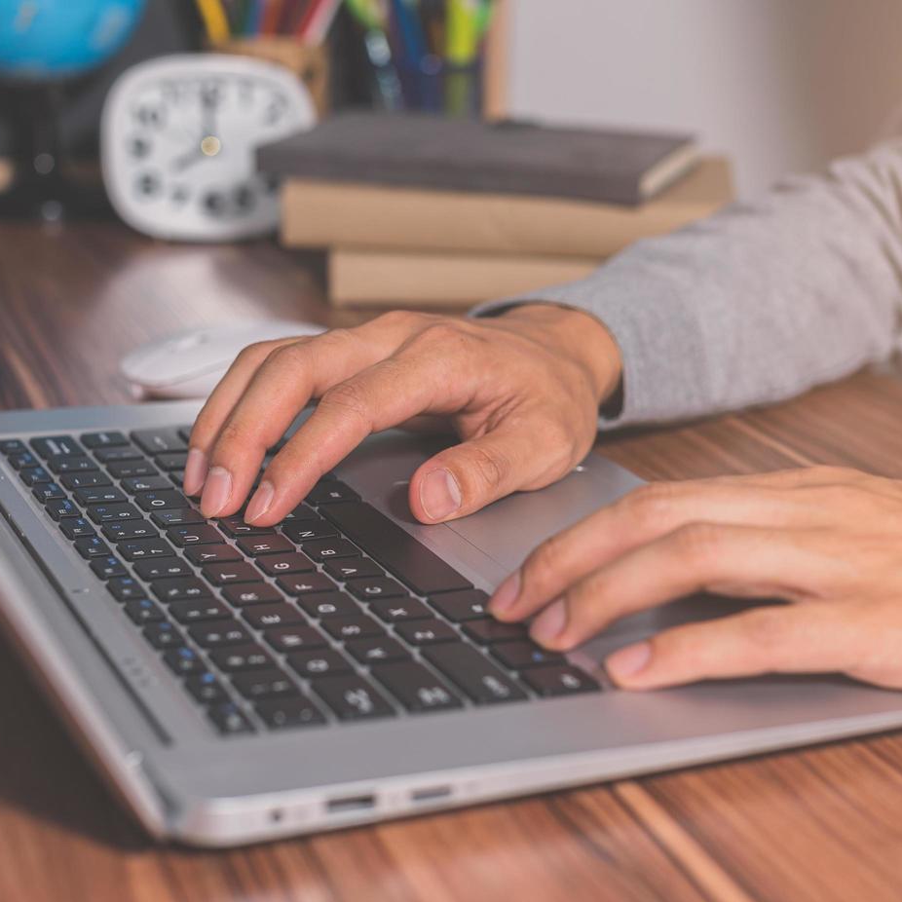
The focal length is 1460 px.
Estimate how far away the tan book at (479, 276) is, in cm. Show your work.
Edges: (327, 270), (585, 276)
Actual size ≈ 19.9 cm
Apparent size = sqrt((585 - 327)^2 + (276 - 270)^2) = 258 px
Distance from the camera = focal length * actual size / apparent size = 1460 * 19.9 / 258 = 112.6 cm
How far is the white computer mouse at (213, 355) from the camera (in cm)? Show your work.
Edges: (120, 363), (323, 330)
Actual size ≈ 12.3 cm
Apparent size = sqrt((323 - 120)^2 + (363 - 330)^2) = 206 px
Distance from the camera = focal length * actual size / apparent size = 1460 * 12.3 / 206 = 87.2 cm
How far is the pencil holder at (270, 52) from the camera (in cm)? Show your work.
Edges: (214, 45), (324, 115)
Actual size ≈ 13.0 cm
Apparent size = sqrt((324 - 214)^2 + (115 - 45)^2) = 130 px
Distance from the camera = focal length * actual size / apparent size = 1460 * 13.0 / 130 = 146.0 cm
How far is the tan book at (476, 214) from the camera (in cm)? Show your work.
Edges: (280, 225), (731, 199)
Actual size ≈ 34.3 cm
Apparent size = sqrt((731 - 280)^2 + (225 - 199)^2) = 452 px
Distance from the camera = focal length * actual size / apparent size = 1460 * 34.3 / 452 = 110.8 cm
